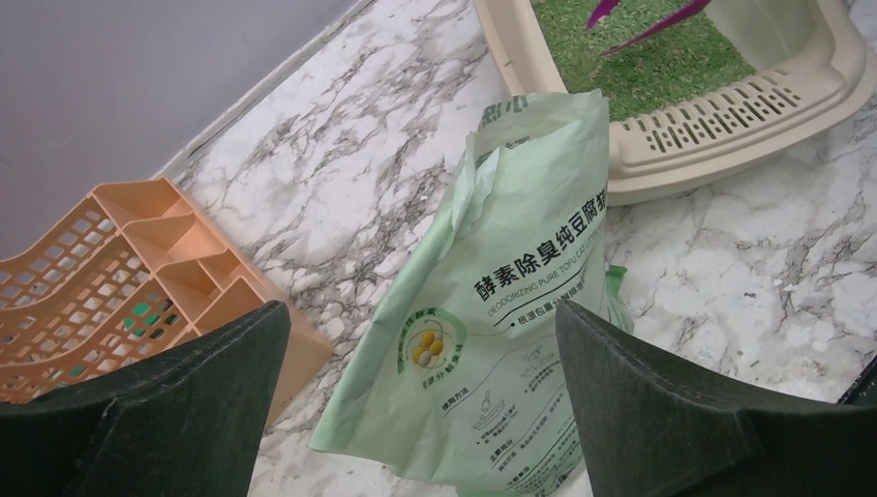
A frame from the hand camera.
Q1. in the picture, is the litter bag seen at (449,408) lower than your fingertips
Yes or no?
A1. yes

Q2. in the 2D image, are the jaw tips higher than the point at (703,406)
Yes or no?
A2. yes

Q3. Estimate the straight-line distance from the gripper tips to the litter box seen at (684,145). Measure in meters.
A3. 0.312 metres

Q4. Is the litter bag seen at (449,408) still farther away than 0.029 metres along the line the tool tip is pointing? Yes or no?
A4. no

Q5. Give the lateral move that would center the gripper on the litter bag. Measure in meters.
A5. right: 0.011 metres

